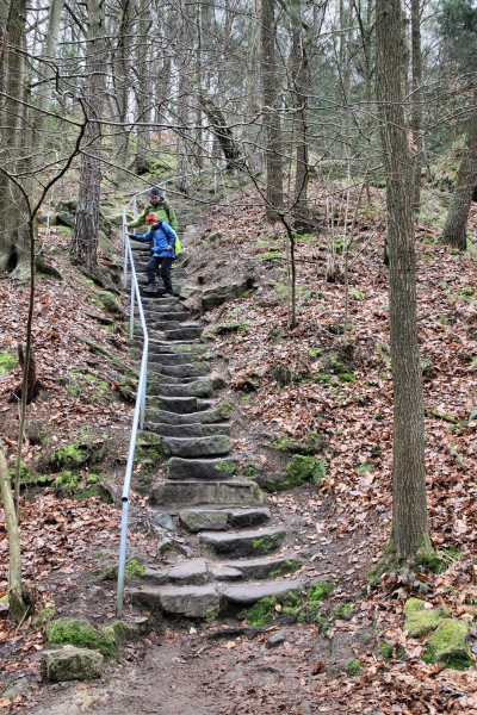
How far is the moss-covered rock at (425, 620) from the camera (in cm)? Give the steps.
Edge pixels: (403, 613), (448, 613)
Physical size ≈ 33.7 cm
Size in the image = 448 - 403 = 45 px
Focal length ≈ 580 px
Depth = focal length · physical size / size in the image = 580 · 33.7 / 45 = 434.4 cm
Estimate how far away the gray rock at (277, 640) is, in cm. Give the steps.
Edge pixels: (265, 646), (285, 634)
Physical size ≈ 20.1 cm
Size in the image = √((285 - 265)² + (646 - 634)²) = 23 px
Depth = focal length · physical size / size in the image = 580 · 20.1 / 23 = 506.9 cm
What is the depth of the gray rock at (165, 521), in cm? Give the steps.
Edge pixels: (154, 515), (177, 528)
Physical size ≈ 30.4 cm
Size in the image = √((177 - 154)² + (528 - 515)²) = 26 px
Depth = focal length · physical size / size in the image = 580 · 30.4 / 26 = 678.2 cm
